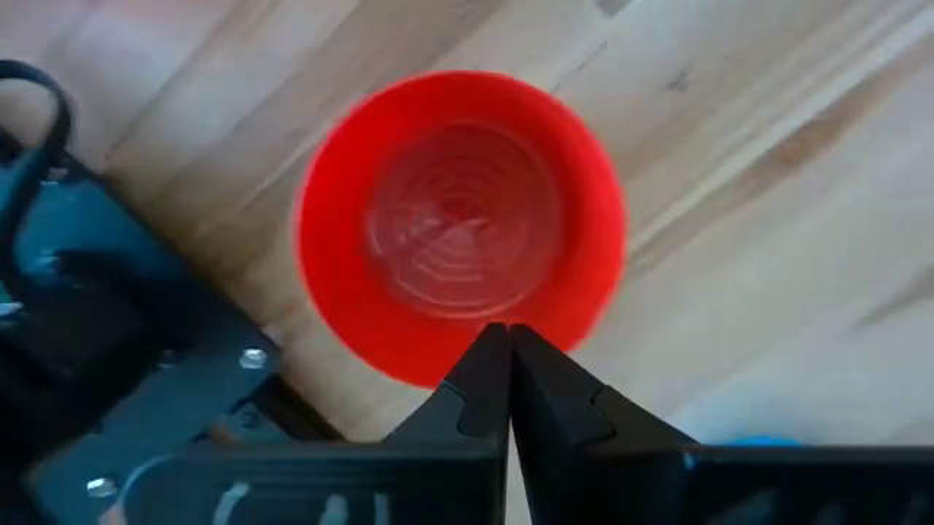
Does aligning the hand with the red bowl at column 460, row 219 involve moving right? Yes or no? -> no
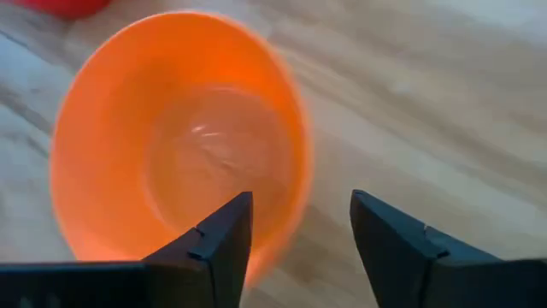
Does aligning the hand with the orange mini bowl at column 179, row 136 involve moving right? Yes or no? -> no
